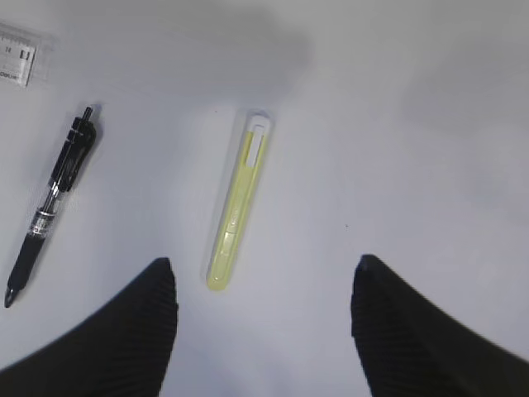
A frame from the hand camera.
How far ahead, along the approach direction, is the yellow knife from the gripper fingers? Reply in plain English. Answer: That'd be 15.0 centimeters.
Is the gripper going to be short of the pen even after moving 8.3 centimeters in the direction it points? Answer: yes
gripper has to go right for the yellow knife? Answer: no
